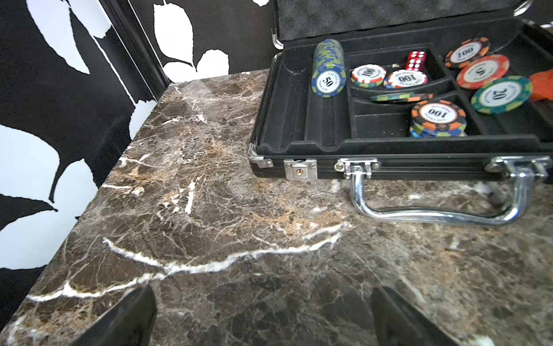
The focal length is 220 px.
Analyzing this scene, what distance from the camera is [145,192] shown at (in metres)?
0.25

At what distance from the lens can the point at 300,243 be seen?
0.18 metres

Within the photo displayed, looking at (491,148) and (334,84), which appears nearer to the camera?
(491,148)

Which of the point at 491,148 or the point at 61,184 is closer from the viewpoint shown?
the point at 491,148

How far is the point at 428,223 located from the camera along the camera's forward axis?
18.0cm

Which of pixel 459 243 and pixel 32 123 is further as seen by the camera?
pixel 32 123

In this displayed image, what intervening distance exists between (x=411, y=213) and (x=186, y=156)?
24.0cm

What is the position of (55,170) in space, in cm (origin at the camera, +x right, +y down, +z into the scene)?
(-27.6, -0.2, 26.2)

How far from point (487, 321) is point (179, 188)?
10.23 inches

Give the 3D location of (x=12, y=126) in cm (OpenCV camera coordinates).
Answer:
(-28.6, -4.7, 22.2)

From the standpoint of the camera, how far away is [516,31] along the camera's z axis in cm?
26.9

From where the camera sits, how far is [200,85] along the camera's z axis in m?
0.39

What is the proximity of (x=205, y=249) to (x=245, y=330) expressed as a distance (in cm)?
6.9

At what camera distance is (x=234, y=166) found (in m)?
0.25

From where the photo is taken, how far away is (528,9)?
0.893 feet

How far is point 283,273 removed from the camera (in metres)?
0.17

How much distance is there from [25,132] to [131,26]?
23.2 centimetres

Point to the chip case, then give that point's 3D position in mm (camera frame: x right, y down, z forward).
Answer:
(328, 154), at (43, -15, 192)
